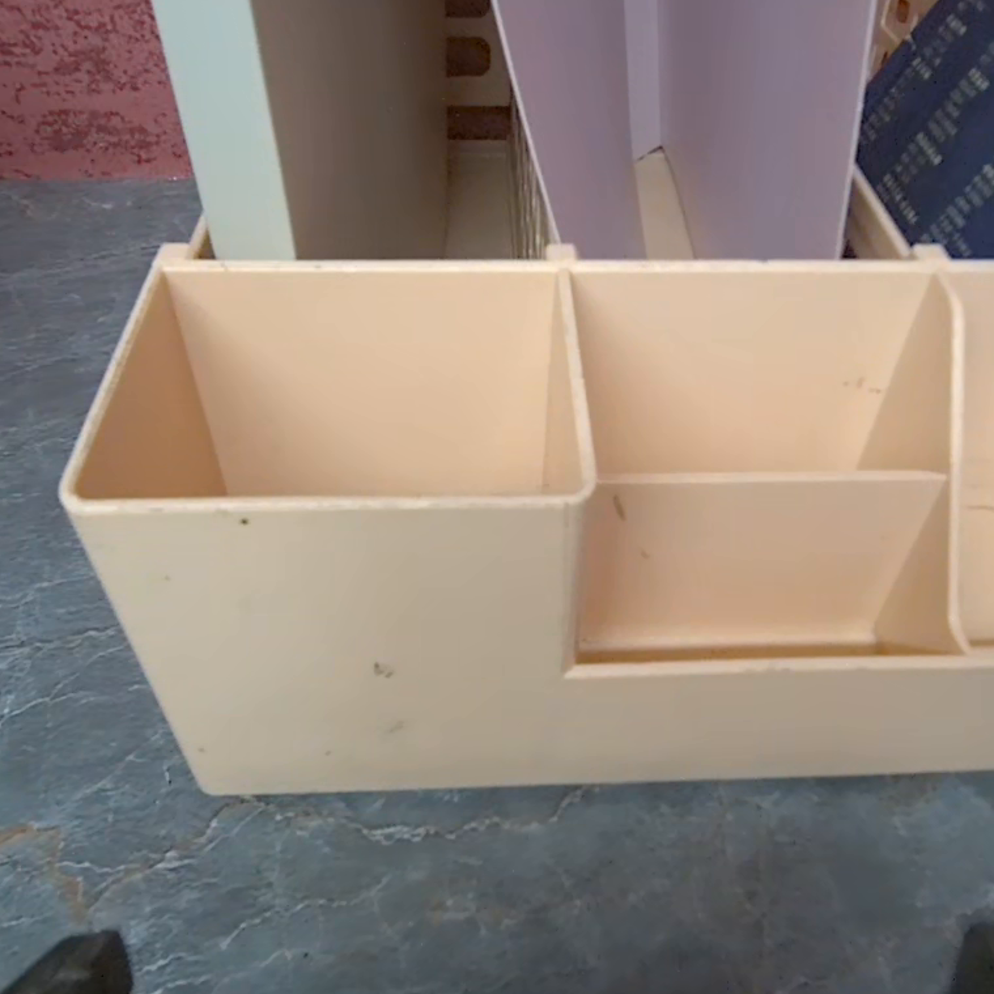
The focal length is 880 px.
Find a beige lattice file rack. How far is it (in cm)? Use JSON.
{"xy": [852, 705], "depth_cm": 18.5}
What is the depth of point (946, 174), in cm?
25.3
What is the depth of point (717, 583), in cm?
20.1
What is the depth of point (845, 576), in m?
0.201
